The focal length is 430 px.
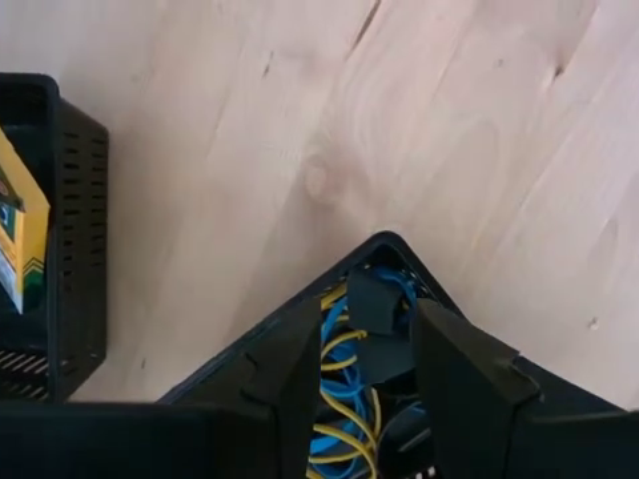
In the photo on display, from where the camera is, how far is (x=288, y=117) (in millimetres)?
214

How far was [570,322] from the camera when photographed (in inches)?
7.83

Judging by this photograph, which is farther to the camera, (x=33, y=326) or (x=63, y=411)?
(x=33, y=326)

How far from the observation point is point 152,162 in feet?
0.75

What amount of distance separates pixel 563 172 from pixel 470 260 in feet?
0.19

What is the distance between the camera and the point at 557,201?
195mm

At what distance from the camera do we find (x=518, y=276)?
0.660ft

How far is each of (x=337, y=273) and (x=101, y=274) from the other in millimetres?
141

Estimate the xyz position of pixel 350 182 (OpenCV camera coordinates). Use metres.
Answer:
(0.015, -0.028, 0.211)

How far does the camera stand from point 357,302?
0.563 feet

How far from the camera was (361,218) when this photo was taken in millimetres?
212

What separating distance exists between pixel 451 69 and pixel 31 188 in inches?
7.31

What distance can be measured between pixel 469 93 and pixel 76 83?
204 mm

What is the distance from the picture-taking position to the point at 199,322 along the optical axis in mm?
233

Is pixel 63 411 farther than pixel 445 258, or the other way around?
pixel 445 258

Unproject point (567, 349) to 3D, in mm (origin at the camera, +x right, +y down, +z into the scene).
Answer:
(117, 52, 200)

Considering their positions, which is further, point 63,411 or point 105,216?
point 105,216
